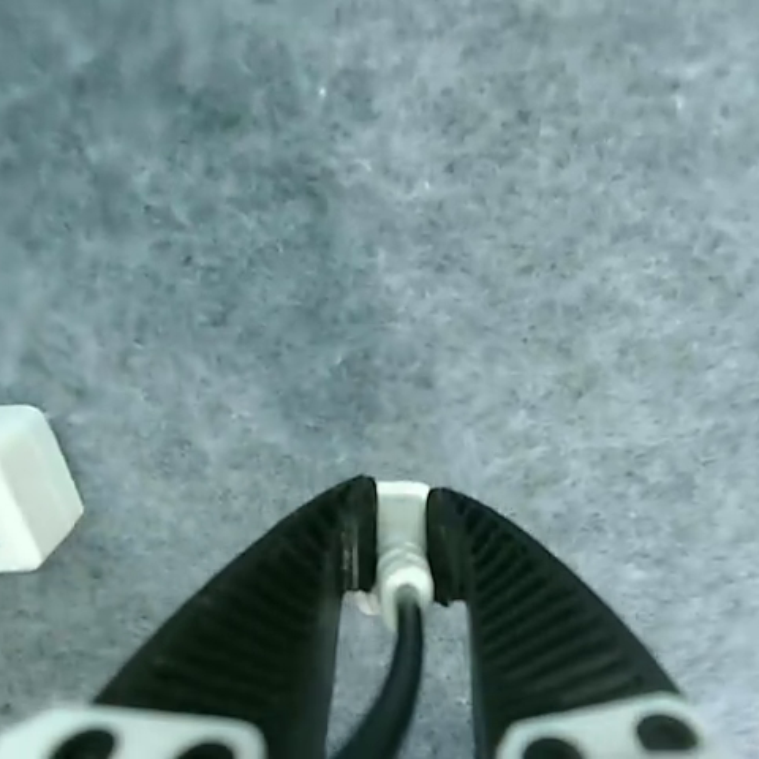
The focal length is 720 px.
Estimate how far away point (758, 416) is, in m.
0.173
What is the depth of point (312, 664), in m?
0.090
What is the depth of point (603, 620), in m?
0.096
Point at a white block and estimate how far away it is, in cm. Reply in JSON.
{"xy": [13, 492], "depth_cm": 17.4}
